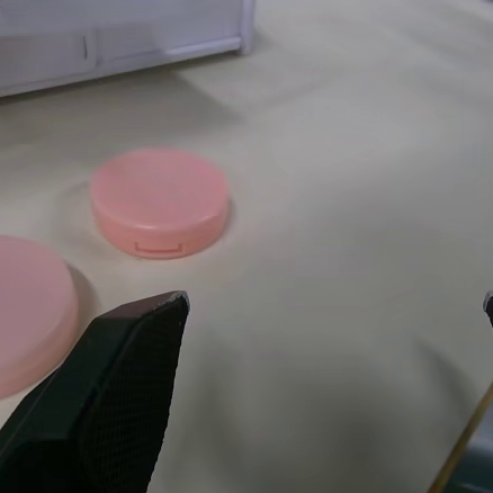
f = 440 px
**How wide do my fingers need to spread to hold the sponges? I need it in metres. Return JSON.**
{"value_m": 0.053}

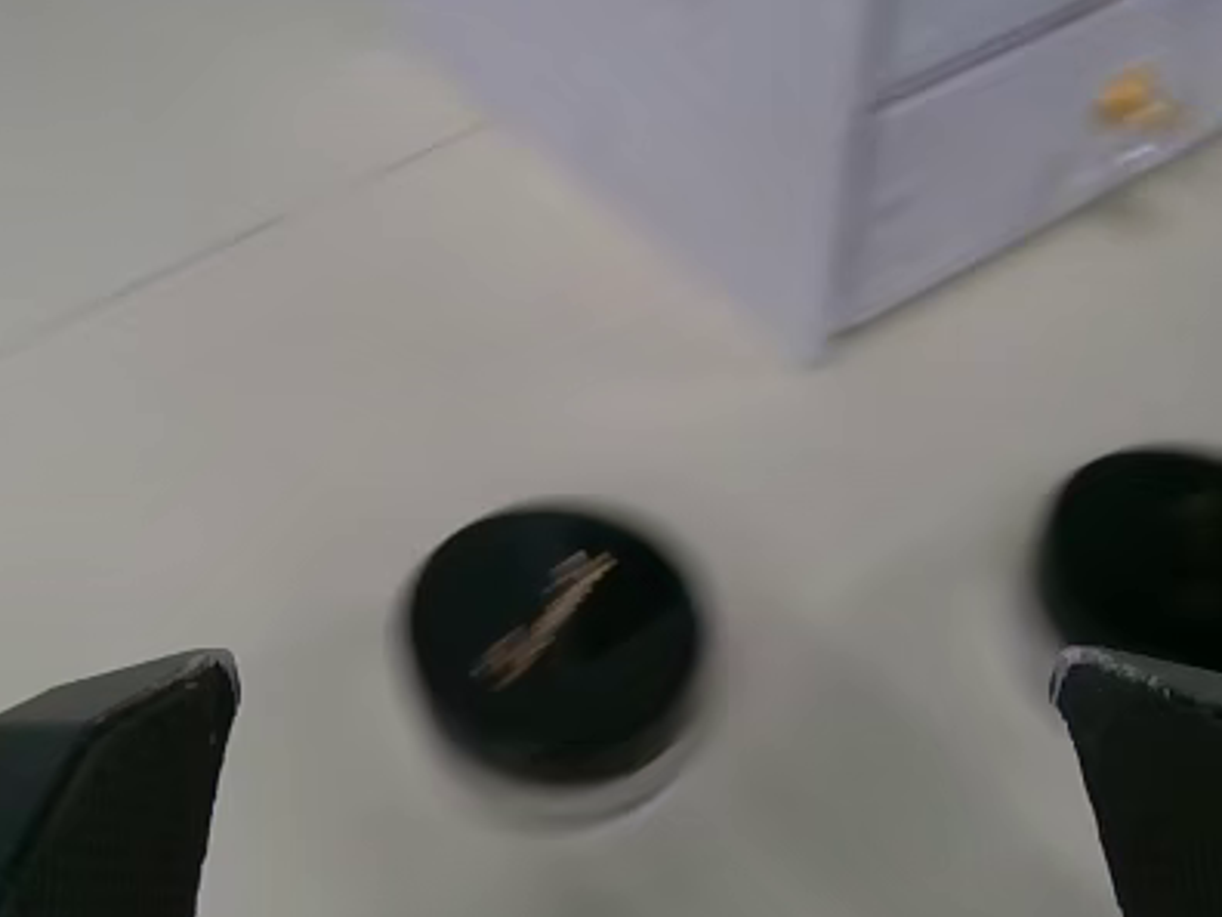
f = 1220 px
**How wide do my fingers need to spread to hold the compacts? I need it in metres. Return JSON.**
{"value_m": 0.049}

